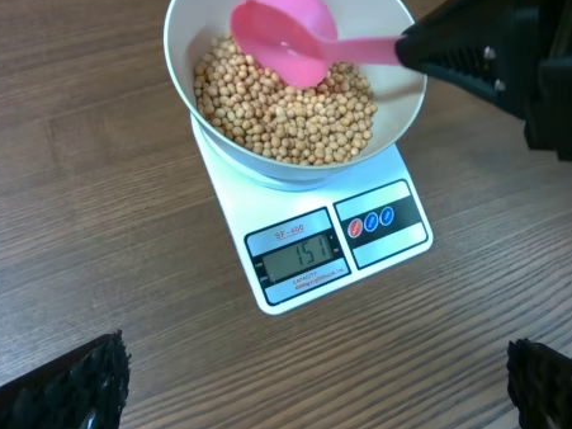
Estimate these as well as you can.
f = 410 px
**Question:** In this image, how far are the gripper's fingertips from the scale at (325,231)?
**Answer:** 22.2 cm.

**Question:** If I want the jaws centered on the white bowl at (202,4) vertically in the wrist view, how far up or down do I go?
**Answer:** 7.7 cm up.

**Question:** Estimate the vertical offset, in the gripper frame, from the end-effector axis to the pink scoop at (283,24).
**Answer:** 6.5 cm up.

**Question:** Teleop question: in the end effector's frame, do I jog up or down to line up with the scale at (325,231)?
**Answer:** Down.

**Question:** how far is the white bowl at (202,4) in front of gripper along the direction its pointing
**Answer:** 23.0 cm.

